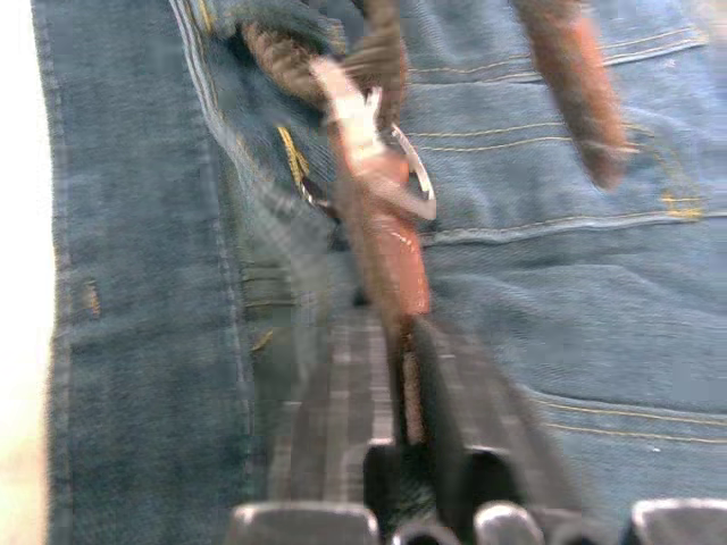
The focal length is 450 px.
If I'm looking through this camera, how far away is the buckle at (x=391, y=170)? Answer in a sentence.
From the look of it, the buckle at (x=391, y=170) is 106 millimetres from the camera.
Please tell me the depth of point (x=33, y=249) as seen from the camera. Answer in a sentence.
Point (x=33, y=249) has a depth from the camera of 135 millimetres.
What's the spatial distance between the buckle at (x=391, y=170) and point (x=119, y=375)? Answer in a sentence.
The distance separating the buckle at (x=391, y=170) and point (x=119, y=375) is roughly 92 millimetres.
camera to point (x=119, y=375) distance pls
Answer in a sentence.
Point (x=119, y=375) is at a depth of 123 millimetres.
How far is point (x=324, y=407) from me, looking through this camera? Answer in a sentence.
In camera coordinates, point (x=324, y=407) has a depth of 65 millimetres.
